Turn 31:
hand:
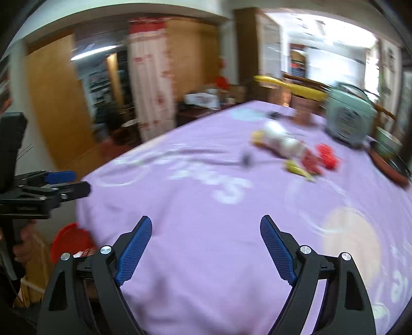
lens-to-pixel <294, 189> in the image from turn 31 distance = 0.275 metres
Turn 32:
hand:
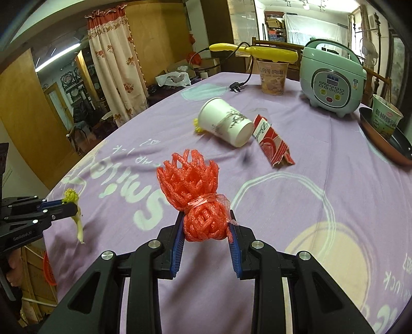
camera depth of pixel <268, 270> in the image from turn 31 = 0.166 metres
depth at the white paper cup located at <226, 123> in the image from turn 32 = 0.246 metres
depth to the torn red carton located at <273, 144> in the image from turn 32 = 0.232 metres
